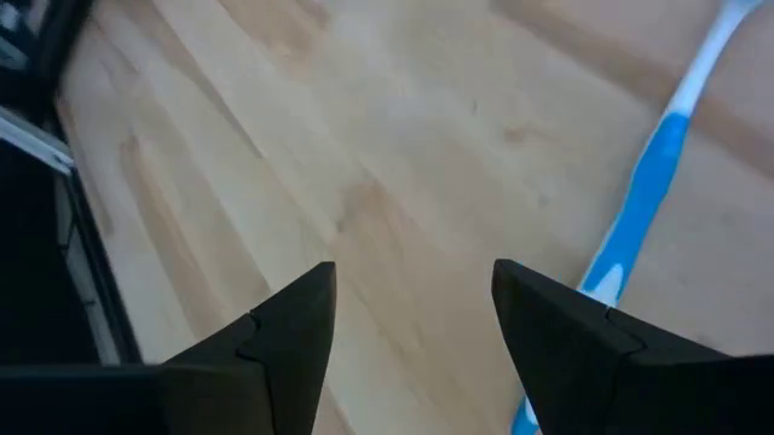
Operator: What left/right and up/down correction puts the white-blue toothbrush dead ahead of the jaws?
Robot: Right 59 millimetres, then down 9 millimetres
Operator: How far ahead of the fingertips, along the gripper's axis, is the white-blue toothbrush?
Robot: 14 millimetres
